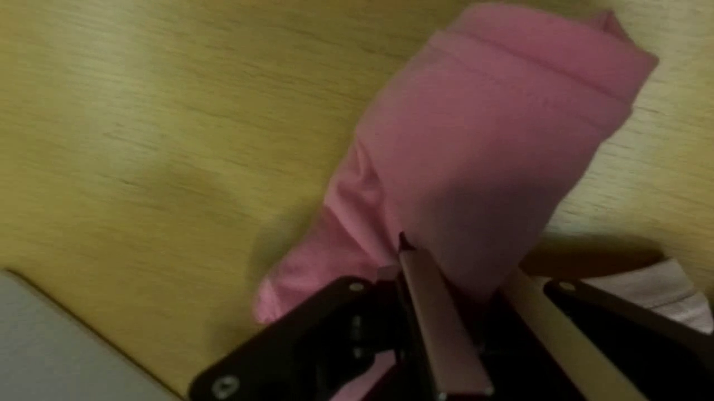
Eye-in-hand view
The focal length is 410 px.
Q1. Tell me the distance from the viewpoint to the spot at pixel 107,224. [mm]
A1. Estimated at 230 mm.

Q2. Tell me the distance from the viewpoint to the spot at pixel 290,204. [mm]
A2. Estimated at 208 mm.

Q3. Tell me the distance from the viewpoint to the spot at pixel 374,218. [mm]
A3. Estimated at 162 mm.

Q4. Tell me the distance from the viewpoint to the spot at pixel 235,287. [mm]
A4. Estimated at 235 mm.

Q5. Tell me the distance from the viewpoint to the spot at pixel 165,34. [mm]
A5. Estimated at 183 mm.

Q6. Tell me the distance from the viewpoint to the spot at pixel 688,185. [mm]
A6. Estimated at 177 mm.

